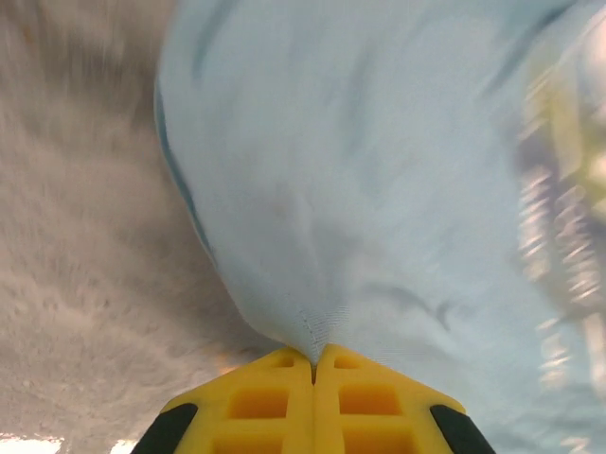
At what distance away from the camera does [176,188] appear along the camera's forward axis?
6.50 inches

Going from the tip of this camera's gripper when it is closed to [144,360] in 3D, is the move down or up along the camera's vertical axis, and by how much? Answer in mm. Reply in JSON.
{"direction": "down", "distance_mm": 21}

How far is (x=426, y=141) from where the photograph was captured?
21.2 cm

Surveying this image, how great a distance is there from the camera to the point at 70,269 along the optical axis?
0.148 metres

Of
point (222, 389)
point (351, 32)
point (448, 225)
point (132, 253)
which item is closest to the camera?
point (222, 389)

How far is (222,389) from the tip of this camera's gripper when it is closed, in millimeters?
30

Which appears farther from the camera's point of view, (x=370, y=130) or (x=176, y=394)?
(x=370, y=130)

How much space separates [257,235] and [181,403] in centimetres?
11.7

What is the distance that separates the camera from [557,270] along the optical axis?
242mm

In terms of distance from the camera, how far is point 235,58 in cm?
17.3

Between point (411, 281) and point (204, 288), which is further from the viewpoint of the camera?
point (411, 281)

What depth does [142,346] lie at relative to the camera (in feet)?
0.513

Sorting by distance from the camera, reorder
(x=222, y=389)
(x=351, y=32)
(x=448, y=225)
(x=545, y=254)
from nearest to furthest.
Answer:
(x=222, y=389) < (x=351, y=32) < (x=448, y=225) < (x=545, y=254)

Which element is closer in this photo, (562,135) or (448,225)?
(448,225)

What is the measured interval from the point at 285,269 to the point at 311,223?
0.026 metres

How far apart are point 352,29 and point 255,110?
0.071 m

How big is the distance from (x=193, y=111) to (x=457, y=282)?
6.74 inches

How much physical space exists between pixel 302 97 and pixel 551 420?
0.826 feet

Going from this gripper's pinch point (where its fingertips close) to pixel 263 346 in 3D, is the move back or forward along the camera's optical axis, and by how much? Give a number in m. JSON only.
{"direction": "forward", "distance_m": 0.083}

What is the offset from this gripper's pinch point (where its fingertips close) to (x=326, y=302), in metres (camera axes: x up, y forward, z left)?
(-0.003, 0.098, -0.008)

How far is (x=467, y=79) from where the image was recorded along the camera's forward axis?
22.2 centimetres

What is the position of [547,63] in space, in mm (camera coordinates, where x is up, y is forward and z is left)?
(107, 240, -157)

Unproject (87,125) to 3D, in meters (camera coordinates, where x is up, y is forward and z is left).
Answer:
(0.043, 0.153, 0.092)

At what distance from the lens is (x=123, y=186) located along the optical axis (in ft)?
0.515

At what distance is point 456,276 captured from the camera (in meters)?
0.217

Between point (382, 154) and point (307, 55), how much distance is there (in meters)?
0.064

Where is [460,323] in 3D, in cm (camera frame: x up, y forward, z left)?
(-5.7, 21.8, -9.0)
